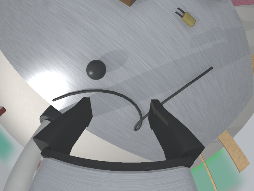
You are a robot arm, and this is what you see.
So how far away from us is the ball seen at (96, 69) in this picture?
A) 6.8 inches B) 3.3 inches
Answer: A
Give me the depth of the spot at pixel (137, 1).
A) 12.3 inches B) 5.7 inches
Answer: B
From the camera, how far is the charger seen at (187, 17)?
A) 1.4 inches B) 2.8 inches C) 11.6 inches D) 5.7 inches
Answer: D
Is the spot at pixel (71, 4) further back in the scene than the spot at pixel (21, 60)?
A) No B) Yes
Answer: A
